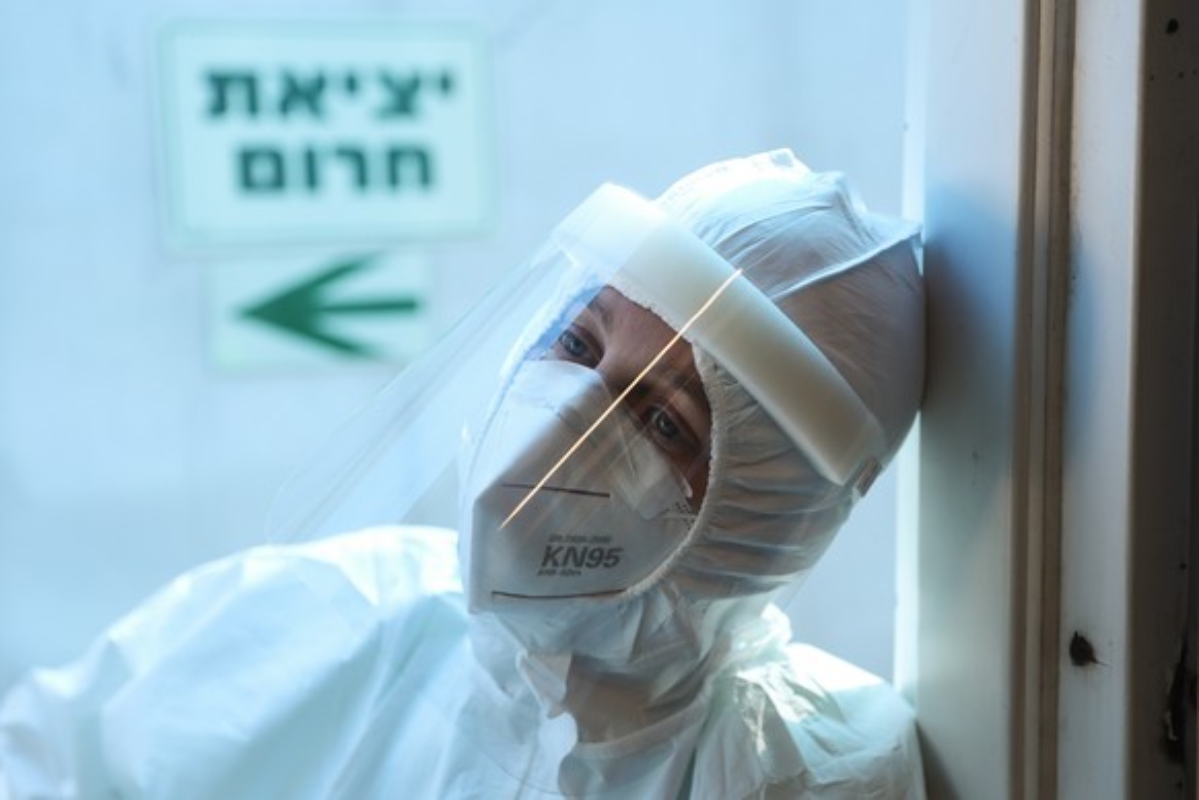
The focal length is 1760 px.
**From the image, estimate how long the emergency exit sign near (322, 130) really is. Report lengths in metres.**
It measures roughly 0.273m.

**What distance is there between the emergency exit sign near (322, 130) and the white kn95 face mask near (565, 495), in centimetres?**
It's about 54.7cm.

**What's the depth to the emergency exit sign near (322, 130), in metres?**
Its depth is about 1.491m.

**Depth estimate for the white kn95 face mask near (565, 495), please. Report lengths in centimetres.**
It's about 107.7cm away.

